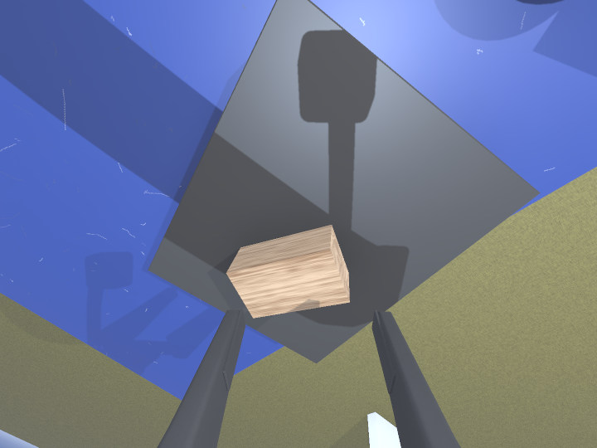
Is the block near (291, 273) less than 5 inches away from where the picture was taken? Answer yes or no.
No

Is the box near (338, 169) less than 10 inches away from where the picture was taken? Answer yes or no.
Yes

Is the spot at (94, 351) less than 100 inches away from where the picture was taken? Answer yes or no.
Yes

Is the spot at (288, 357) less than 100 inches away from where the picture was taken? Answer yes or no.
Yes

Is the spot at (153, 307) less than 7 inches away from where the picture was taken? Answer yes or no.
No

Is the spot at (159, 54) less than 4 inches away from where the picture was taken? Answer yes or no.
No

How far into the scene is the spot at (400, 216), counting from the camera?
7.1 inches

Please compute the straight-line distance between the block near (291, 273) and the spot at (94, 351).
85.7 inches

